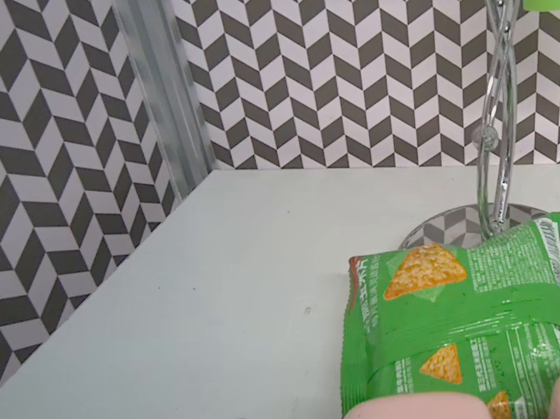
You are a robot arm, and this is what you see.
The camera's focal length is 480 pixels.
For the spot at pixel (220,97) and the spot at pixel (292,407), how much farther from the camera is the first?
24.5 centimetres.
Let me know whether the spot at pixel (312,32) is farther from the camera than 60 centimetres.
No.
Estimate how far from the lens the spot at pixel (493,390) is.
19.5 centimetres.
